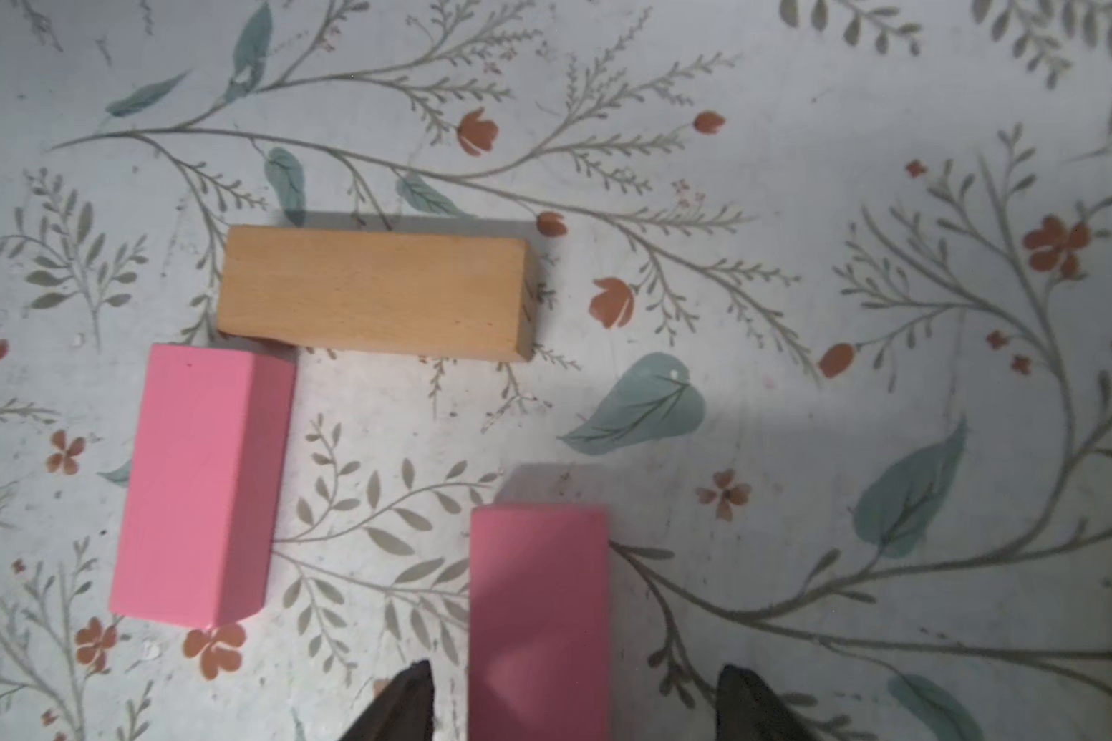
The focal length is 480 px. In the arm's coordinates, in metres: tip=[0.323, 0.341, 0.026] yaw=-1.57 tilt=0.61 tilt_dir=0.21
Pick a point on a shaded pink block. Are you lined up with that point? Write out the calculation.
Shaded pink block: pixel (537, 595)
Spot straight below the gripper: (583, 696)
Gap right in the image ≈ -0.008 m
Gap up in the image ≈ 0.019 m
Image right, in the arm's axes = (cos(yaw), sin(yaw)) = (cos(-1.57), sin(-1.57)) = (0.001, -1.000)
Image up, in the arm's axes = (-sin(yaw), cos(yaw)) = (1.000, 0.001)
Move = gap right × image right + gap up × image up = -0.008 × (0.001, -1.000) + 0.019 × (1.000, 0.001) = (0.019, 0.008) m
New position = tip + move = (0.323, 0.341) + (0.019, 0.008) = (0.342, 0.349) m
Length of the move = √(0.019² + 0.008²) = 0.021 m
Lined up (within 0.02 m)? 0.021 ≥ 0.02, so no
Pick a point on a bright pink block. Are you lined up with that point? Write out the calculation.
Bright pink block: pixel (201, 482)
Spot straight below the gripper: (583, 696)
Gap right in the image ≈ -0.089 m
Gap up in the image ≈ 0.038 m
Image right, in the arm's axes = (cos(yaw), sin(yaw)) = (cos(-1.57), sin(-1.57)) = (0.001, -1.000)
Image up, in the arm's axes = (-sin(yaw), cos(yaw)) = (1.000, 0.001)
Move = gap right × image right + gap up × image up = -0.089 × (0.001, -1.000) + 0.038 × (1.000, 0.001) = (0.038, 0.089) m
New position = tip + move = (0.323, 0.341) + (0.038, 0.089) = (0.361, 0.430) m
Length of the move = √(0.038² + 0.089²) = 0.097 m
Lined up (within 0.02 m)? 0.097 ≥ 0.02, so no
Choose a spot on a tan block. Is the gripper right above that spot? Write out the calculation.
Tan block: pixel (371, 294)
Spot straight below the gripper: (583, 696)
Gap right in the image ≈ -0.049 m
Gap up in the image ≈ 0.079 m
Image right, in the arm's axes = (cos(yaw), sin(yaw)) = (cos(-1.57), sin(-1.57)) = (0.001, -1.000)
Image up, in the arm's axes = (-sin(yaw), cos(yaw)) = (1.000, 0.001)
Move = gap right × image right + gap up × image up = -0.049 × (0.001, -1.000) + 0.079 × (1.000, 0.001) = (0.079, 0.049) m
New position = tip + move = (0.323, 0.341) + (0.079, 0.049) = (0.402, 0.390) m
Length of the move = √(0.079² + 0.049²) = 0.093 m
Lined up (within 0.02 m)? 0.093 ≥ 0.02, so no
